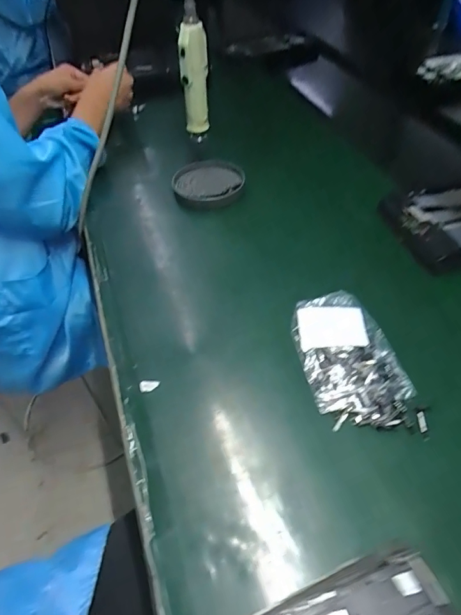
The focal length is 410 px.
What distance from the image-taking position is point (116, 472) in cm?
110.1

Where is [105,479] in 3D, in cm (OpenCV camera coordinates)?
(-33.3, 45.9, 109.9)

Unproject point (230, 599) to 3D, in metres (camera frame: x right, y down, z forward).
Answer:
(0.000, 0.215, 0.303)

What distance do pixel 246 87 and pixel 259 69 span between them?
0.060 m

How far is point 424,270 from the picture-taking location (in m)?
0.520

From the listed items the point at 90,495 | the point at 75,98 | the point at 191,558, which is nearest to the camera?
the point at 191,558

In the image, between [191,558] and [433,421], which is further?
[433,421]

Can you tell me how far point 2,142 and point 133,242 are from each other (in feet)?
0.704

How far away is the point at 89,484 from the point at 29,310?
0.628 meters

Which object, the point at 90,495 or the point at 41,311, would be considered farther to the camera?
the point at 90,495

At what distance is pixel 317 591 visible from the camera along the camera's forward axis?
284 mm

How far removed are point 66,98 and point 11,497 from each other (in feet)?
3.296

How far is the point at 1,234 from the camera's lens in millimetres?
645

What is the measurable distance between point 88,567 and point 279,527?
0.836 feet

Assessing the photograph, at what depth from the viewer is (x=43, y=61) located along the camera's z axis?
1.655 metres

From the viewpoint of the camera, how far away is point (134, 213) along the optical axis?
2.206 ft

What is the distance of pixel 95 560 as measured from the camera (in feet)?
1.521

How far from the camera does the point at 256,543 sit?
0.327 m

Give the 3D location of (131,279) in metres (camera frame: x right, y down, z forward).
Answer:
(-0.136, -0.039, 0.568)

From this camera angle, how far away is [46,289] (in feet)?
2.213

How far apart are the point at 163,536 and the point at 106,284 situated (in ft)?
1.047

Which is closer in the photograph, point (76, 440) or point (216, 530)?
point (216, 530)

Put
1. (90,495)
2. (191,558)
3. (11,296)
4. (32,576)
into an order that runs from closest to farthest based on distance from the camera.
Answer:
1. (191,558)
2. (32,576)
3. (11,296)
4. (90,495)
